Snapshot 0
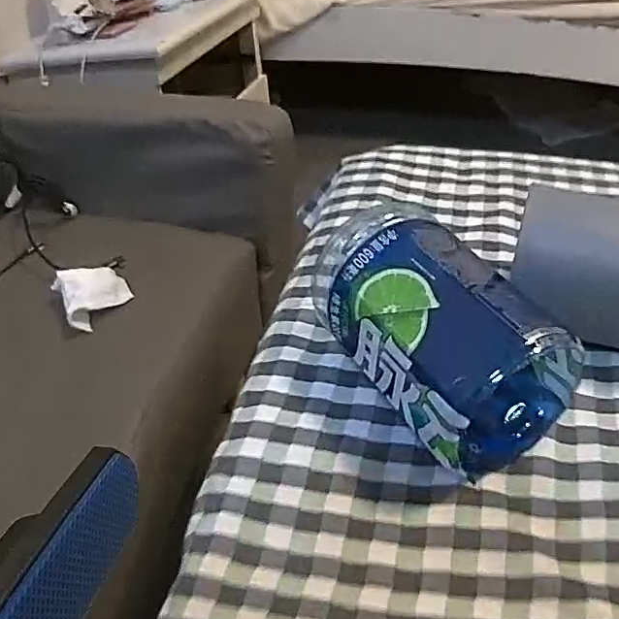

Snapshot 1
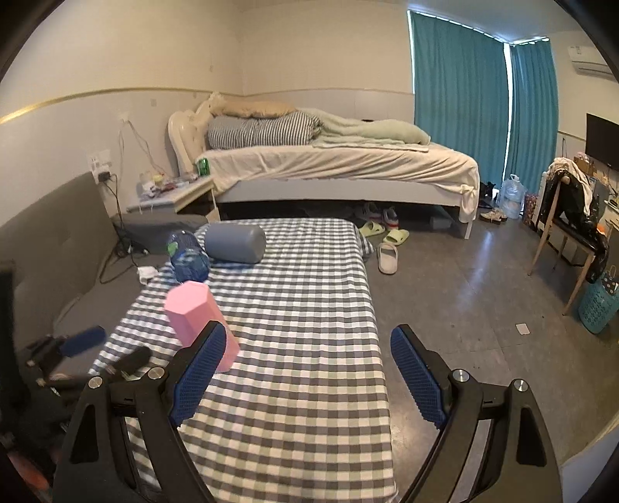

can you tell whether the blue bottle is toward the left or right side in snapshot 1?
left
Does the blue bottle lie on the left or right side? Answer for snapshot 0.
right
